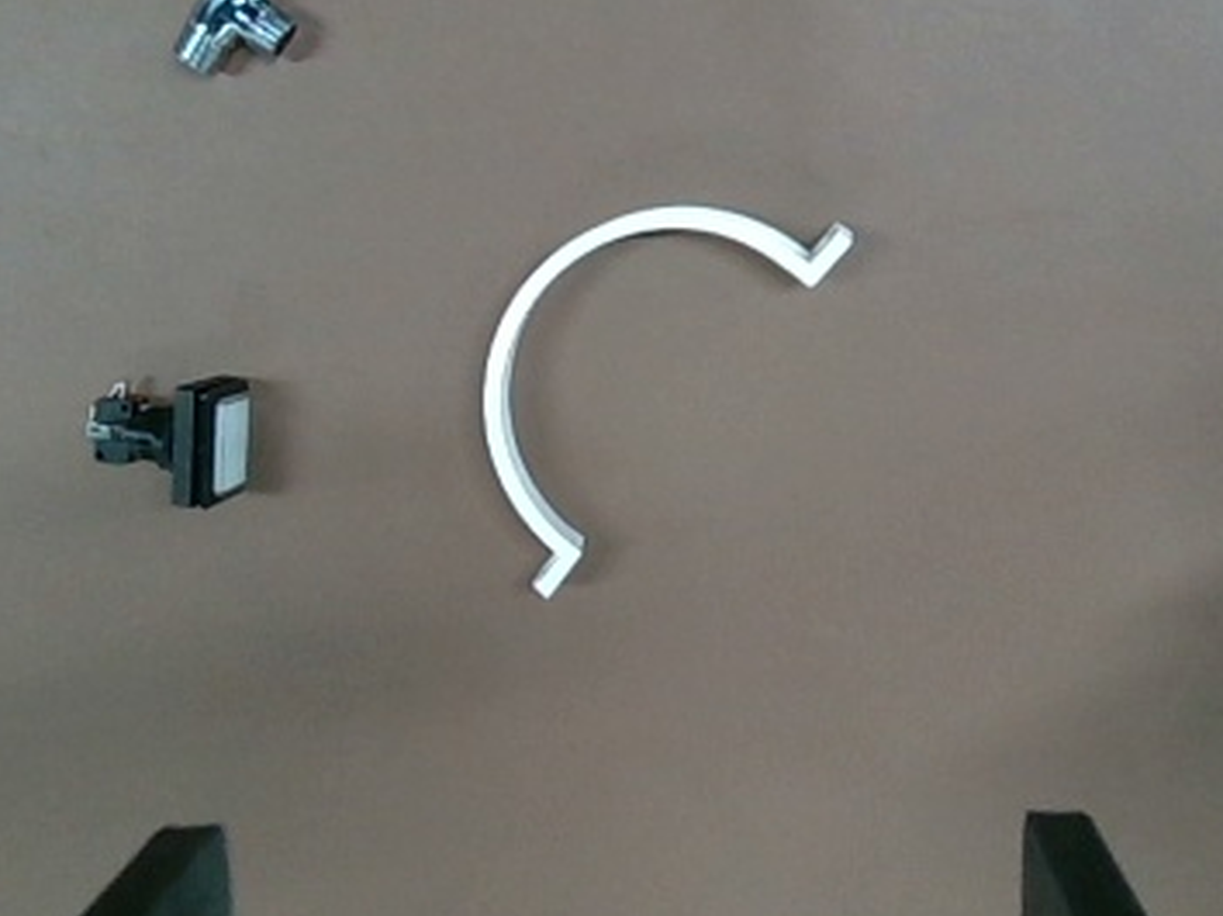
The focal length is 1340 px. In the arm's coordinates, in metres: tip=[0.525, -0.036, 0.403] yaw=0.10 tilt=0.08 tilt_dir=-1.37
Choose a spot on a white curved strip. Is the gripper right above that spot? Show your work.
White curved strip: at (682, 219)
Where the gripper would land: (687, 332)
Gap right in the picture: about -0.001 m
Gap up in the picture: about 0.048 m
Picture right, in the arm's axes = (cos(yaw), sin(yaw)) = (cos(0.10), sin(0.10)) = (0.995, 0.100)
Picture up, in the arm's axes = (-sin(yaw), cos(yaw)) = (-0.100, 0.995)
Move = gap right * picture right + gap up * picture up = -0.001 * (0.995, 0.100) + 0.048 * (-0.100, 0.995) = (-0.006, 0.048) m
Target = tip + move = (0.525, -0.036) + (-0.006, 0.048) = (0.519, 0.012) m
Length of the move = sqrt((-0.006)^2 + 0.048^2) = 0.048 m
Lined up (within 0.02 m)? 0.048 >= 0.02, so no
